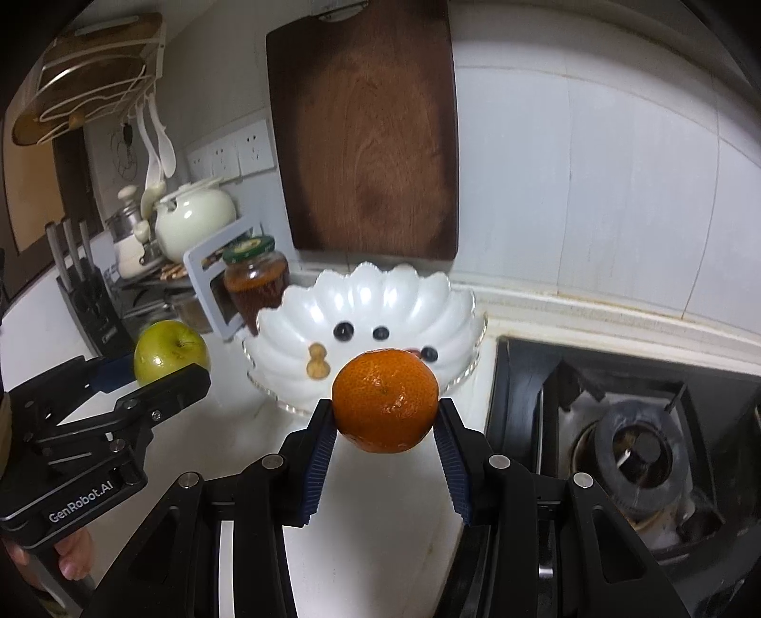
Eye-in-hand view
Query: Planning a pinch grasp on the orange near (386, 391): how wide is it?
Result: ~4.1 cm
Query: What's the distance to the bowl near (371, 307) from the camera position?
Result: ~44.1 cm
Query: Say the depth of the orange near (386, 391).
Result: ~10.6 cm
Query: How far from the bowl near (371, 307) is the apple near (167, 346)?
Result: ~33.6 cm
